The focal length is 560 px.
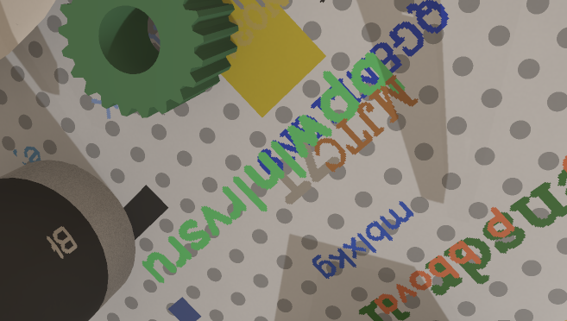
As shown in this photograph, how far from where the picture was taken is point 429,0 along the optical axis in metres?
0.122

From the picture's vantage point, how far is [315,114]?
5.41 inches

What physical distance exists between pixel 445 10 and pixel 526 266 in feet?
0.214

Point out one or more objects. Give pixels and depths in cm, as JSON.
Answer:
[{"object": "gear", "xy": [125, 40], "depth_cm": 13.1}]

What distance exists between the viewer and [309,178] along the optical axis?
0.143 m

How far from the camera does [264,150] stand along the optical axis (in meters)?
0.144

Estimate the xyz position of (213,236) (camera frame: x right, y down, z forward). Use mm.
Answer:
(-20, 21, 157)

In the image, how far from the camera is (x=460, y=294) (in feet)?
0.470

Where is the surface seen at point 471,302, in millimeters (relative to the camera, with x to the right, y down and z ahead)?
(49, 37, 143)

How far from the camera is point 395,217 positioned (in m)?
0.141

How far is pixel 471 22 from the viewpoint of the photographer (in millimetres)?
121

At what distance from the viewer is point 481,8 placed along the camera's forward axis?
0.394 feet
